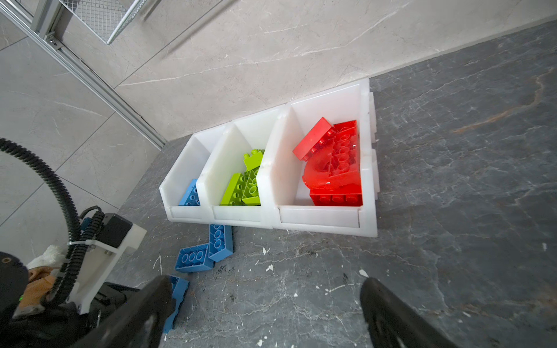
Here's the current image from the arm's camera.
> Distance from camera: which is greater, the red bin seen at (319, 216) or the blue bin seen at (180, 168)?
blue bin
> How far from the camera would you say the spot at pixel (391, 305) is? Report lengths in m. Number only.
0.071
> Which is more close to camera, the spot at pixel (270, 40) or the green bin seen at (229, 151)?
green bin seen at (229, 151)
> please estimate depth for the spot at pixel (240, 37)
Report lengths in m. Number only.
0.428
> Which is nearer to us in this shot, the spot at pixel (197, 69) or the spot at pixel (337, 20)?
spot at pixel (337, 20)
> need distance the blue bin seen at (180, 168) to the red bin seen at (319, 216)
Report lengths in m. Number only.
0.308
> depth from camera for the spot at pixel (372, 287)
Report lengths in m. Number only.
0.083
